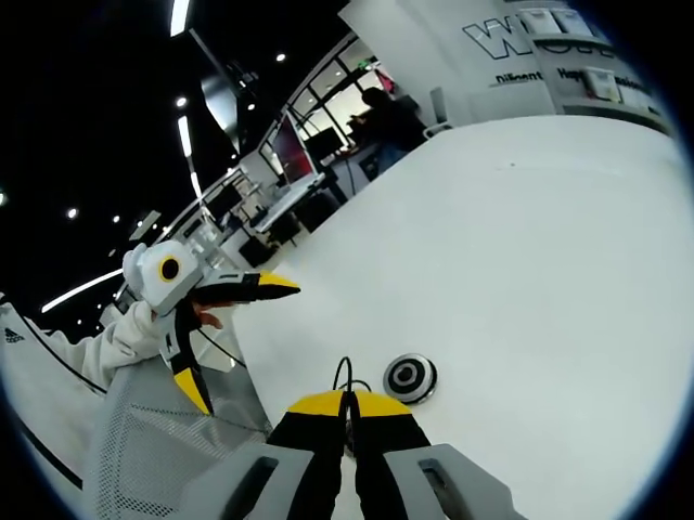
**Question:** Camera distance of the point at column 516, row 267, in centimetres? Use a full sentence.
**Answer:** The z-distance from the camera to the point at column 516, row 267 is 19.6 centimetres.

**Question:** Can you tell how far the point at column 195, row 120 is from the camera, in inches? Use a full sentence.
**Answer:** From where the picture was taken, the point at column 195, row 120 is about 82.3 inches away.

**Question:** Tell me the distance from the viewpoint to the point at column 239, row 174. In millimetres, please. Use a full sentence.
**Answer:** The point at column 239, row 174 lies at roughly 4065 millimetres from the camera.

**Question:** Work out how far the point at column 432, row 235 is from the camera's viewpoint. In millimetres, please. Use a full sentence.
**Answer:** The z-distance from the camera to the point at column 432, row 235 is 323 millimetres.

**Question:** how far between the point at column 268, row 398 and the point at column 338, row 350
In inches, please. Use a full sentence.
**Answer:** The Euclidean distance from the point at column 268, row 398 to the point at column 338, row 350 measures 4.5 inches.

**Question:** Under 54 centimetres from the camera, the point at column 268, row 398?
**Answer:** yes

